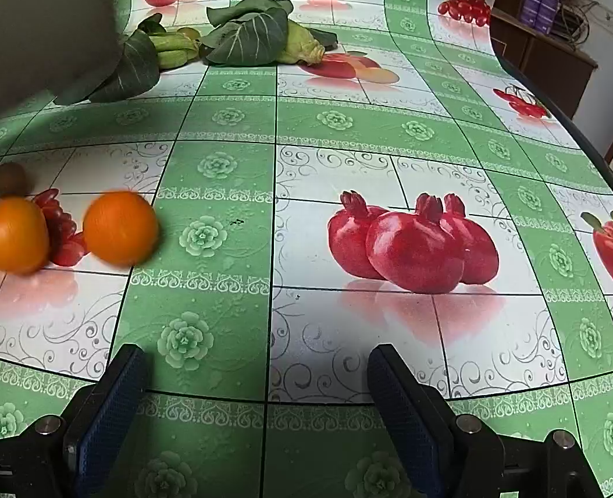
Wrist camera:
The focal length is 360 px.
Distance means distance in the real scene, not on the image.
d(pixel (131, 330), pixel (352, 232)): 10 cm
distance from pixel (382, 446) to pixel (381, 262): 8 cm
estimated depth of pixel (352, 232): 16 cm
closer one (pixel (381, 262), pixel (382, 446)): pixel (382, 446)
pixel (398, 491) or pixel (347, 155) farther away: pixel (347, 155)
